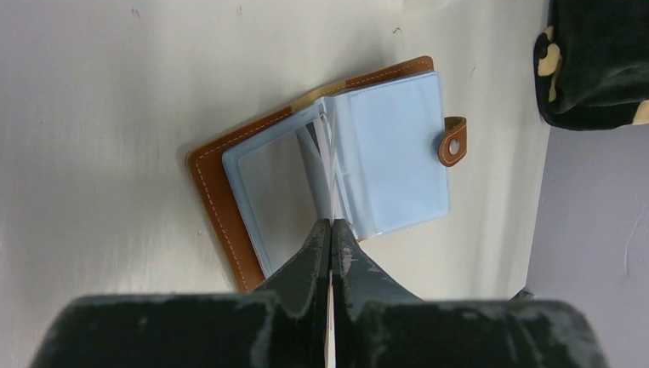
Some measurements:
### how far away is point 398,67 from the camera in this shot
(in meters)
0.210 m

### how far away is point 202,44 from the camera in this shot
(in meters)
0.147 m

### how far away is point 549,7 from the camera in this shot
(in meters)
0.503 m

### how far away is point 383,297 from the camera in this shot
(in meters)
0.074 m

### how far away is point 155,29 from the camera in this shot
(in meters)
0.134 m

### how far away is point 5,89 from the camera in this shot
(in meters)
0.107 m

